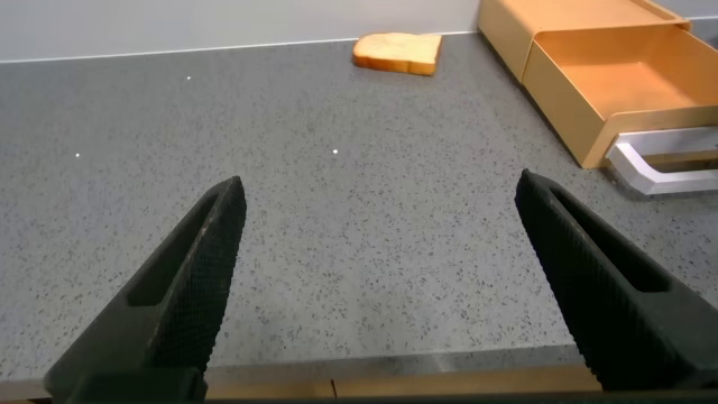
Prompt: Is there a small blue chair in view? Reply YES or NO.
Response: NO.

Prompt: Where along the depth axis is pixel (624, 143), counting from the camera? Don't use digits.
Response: Three hundred fifty-three millimetres.

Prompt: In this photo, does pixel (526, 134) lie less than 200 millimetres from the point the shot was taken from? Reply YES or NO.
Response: NO.

